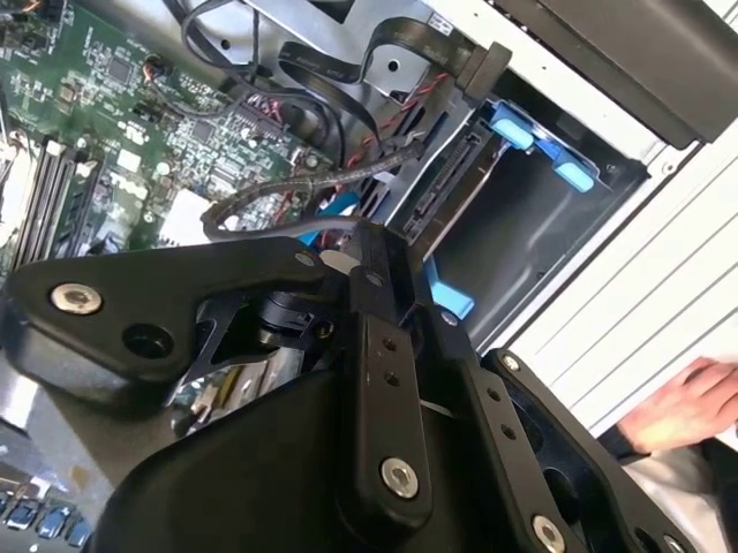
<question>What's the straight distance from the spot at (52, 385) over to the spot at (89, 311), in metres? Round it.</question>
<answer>~0.01 metres</answer>
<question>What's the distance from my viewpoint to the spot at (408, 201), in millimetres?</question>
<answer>193 millimetres.</answer>
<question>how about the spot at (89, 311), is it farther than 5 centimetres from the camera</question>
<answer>yep</answer>
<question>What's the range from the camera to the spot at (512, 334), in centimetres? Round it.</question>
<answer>I'd say 20 centimetres.</answer>
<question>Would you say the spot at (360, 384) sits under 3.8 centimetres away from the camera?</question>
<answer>nope</answer>
